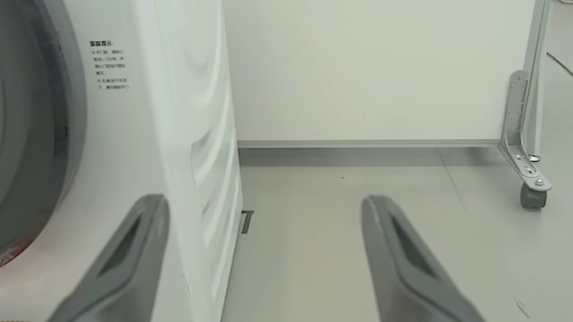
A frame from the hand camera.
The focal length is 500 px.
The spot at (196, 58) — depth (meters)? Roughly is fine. 0.65m.
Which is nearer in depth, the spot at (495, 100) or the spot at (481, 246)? The spot at (481, 246).
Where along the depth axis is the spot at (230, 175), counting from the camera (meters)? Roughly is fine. 0.90m.
